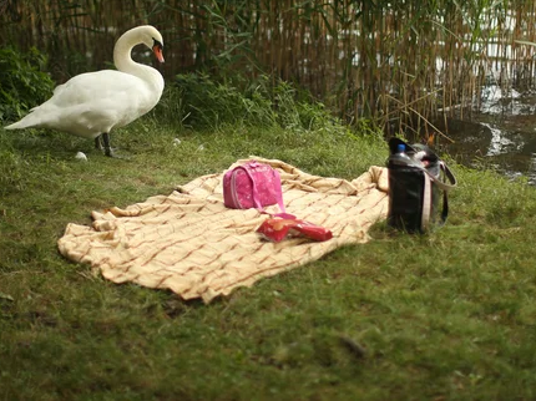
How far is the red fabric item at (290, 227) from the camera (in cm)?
475.8
